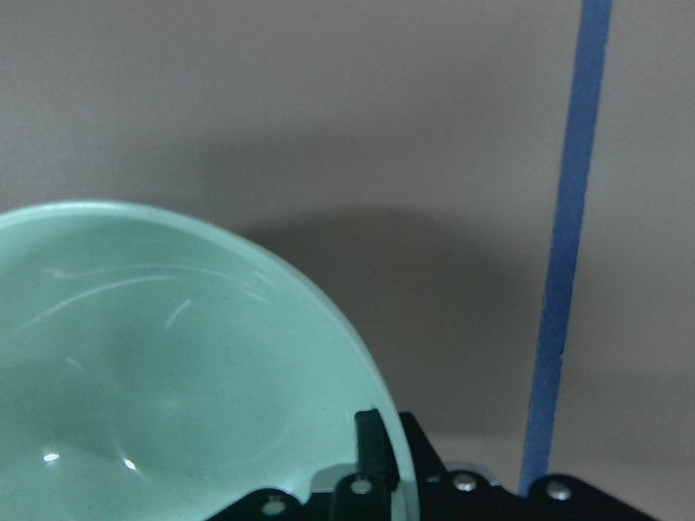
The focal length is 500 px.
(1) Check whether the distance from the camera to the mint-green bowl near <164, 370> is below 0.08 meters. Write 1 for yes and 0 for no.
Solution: 0
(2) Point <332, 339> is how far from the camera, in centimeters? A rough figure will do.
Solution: 17 centimeters.
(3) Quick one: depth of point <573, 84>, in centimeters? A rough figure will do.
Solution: 17 centimeters.
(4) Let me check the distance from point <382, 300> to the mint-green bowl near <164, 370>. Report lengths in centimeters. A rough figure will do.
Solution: 8 centimeters.
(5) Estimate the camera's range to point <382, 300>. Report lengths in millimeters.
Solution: 181 millimeters.
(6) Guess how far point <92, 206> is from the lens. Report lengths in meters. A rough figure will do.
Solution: 0.18 meters.
